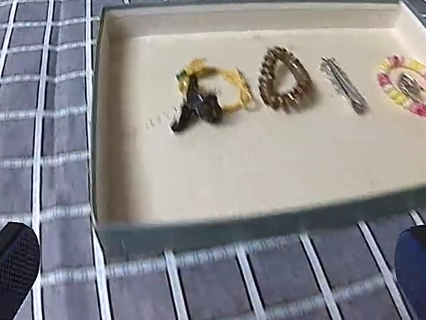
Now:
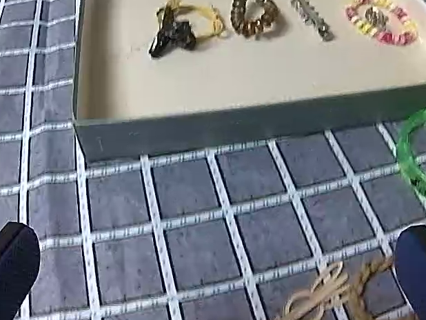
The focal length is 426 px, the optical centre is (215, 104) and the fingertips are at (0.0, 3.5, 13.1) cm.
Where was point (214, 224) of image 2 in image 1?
out of view
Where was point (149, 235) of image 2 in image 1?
out of view
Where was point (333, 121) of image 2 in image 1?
[367, 211]
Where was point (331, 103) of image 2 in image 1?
[372, 201]
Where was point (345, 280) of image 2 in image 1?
out of view
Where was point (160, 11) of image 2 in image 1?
[182, 75]
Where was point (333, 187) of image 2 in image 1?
[368, 288]
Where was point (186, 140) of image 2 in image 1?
[215, 239]
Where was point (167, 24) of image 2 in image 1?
[191, 94]
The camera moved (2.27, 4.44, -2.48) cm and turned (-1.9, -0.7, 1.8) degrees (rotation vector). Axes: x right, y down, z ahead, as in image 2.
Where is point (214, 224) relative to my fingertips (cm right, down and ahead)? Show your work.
Match in image 1: out of view, so can't triangulate
Estimated depth ≈ 22.3 cm
Right of the camera ≈ 0.0 cm
Down from the camera ≈ 6.5 cm
From the fingertips = (right, down, depth) − fingertips = (0.0, 6.5, 22.3) − (0.0, 3.5, 13.1) = (0.0, 3.0, 9.2) cm
Would the fingertips close on that exact spot? no
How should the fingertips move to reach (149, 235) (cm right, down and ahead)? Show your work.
Match in image 1: out of view, so can't triangulate
Estimated depth ≈ 21.7 cm
Right of the camera ≈ -3.5 cm
Down from the camera ≈ 7.0 cm
From the fingertips = (right, down, depth) − fingertips = (-3.5, 7.0, 21.7) − (0.0, 3.5, 13.1) = (-3.5, 3.5, 8.6) cm
Would the fingertips close on that exact spot? no
